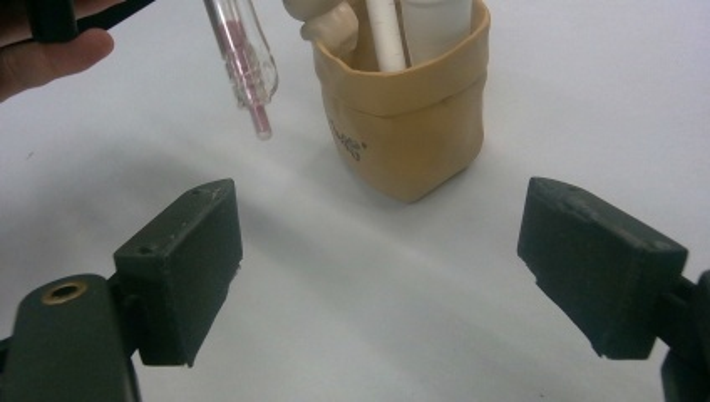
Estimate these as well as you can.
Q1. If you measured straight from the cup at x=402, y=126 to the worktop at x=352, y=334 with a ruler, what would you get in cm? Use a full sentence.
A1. The actual distance between the cup at x=402, y=126 and the worktop at x=352, y=334 is close to 8.8 cm.

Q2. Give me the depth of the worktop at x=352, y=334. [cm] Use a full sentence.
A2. The worktop at x=352, y=334 has a depth from the camera of 15.2 cm.

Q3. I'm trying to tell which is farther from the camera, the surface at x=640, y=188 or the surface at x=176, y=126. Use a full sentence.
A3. Looking at the surface at x=640, y=188 and the surface at x=176, y=126, the one further back is the surface at x=176, y=126.

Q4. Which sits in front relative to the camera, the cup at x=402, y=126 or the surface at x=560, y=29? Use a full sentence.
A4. Looking at the cup at x=402, y=126 and the surface at x=560, y=29, the camera sits closer to the cup at x=402, y=126.

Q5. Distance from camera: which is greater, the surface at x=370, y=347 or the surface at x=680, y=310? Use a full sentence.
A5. Between the surface at x=370, y=347 and the surface at x=680, y=310, the more distant from the lens is the surface at x=370, y=347.

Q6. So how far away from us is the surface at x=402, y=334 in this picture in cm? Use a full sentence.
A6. In this image, the depth of the surface at x=402, y=334 is roughly 14.8 cm.

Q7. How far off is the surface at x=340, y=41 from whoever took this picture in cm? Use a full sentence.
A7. Relative to the camera, the surface at x=340, y=41 sits at a depth of 15.0 cm.

